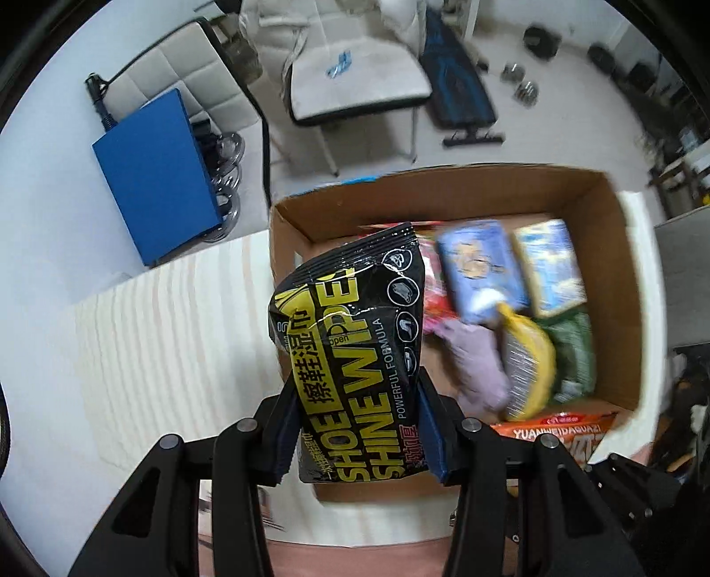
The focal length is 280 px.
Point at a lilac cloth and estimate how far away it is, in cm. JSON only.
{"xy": [471, 343], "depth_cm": 26.2}
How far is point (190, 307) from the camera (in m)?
0.353
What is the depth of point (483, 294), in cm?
26.4
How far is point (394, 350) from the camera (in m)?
0.093
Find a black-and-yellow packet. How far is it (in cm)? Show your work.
Position in the image: (346, 313)
Opposite edges: (288, 353), (420, 351)
Apparent size = √((420 - 288)² + (353 - 351)²) = 132 px
Real size ≈ 4.7 cm
Depth = focal length × real size / apparent size = 280 × 4.7 / 132 = 10.0 cm
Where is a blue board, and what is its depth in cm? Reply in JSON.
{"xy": [151, 163], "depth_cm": 46.8}
